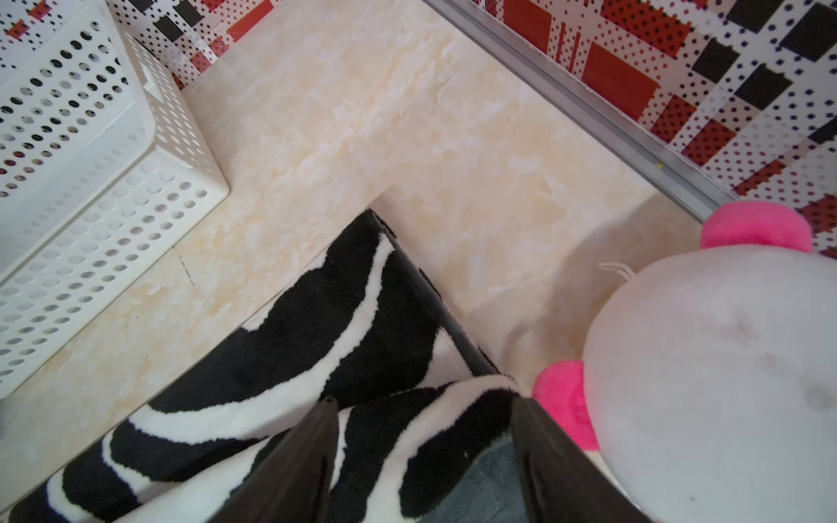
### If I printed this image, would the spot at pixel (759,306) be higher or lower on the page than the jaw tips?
higher

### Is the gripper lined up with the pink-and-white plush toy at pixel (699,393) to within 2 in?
no

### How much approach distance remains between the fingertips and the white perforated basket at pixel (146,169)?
approximately 7.1 in

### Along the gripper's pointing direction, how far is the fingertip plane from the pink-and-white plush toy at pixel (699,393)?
approximately 0.6 in

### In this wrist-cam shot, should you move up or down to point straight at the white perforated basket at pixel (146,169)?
up

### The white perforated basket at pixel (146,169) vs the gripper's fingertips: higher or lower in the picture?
higher

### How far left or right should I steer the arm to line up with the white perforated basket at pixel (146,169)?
left: 8.8 in

